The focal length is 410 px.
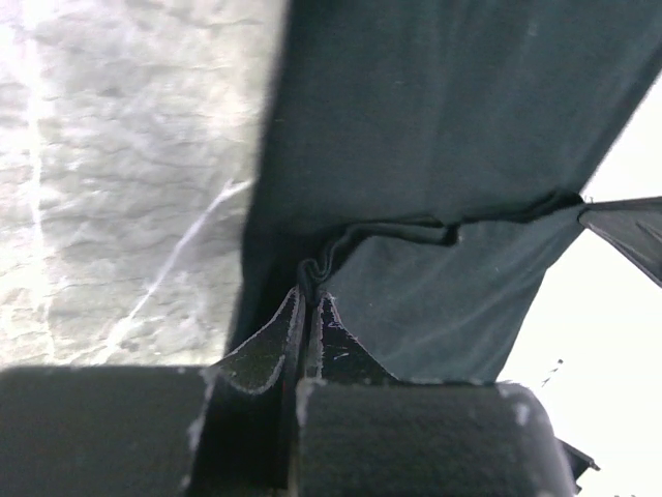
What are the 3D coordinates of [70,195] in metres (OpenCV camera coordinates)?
(-0.078, -0.017, 0.120)

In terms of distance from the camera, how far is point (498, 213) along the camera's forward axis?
0.26 m

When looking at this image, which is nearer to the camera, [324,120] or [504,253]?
[324,120]

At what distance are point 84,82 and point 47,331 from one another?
88mm

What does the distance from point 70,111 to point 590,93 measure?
0.896 ft

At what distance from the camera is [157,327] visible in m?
0.17

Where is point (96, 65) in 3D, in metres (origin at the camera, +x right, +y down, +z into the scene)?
(-0.061, -0.049, 0.106)

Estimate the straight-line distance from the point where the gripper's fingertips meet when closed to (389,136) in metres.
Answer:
0.08

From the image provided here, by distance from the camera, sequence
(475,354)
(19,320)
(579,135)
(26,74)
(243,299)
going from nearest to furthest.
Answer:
1. (26,74)
2. (19,320)
3. (243,299)
4. (579,135)
5. (475,354)

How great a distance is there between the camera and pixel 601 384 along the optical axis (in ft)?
2.41

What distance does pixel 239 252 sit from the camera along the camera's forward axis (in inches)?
6.68

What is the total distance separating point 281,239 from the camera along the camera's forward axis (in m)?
0.17

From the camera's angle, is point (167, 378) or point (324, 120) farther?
point (324, 120)

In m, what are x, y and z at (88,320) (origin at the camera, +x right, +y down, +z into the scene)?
(-0.089, 0.026, 0.148)

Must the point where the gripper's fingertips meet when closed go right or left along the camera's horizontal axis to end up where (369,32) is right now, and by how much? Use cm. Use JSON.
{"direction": "right", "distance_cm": 2.0}

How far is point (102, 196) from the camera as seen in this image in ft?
0.41

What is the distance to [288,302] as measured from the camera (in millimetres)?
128

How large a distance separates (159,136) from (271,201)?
0.163 feet

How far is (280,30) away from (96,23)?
5.2 cm

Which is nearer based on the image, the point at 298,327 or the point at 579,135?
the point at 298,327

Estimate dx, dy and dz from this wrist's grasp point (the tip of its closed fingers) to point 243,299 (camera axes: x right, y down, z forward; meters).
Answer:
(-0.034, 0.005, 0.037)

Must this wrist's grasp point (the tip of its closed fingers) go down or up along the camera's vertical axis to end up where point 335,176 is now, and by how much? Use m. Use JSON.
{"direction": "up", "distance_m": 0.049}

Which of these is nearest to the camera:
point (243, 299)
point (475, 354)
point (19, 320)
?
point (19, 320)

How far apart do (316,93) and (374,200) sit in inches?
2.50

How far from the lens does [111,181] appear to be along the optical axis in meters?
0.12

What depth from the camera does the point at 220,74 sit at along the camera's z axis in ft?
0.41
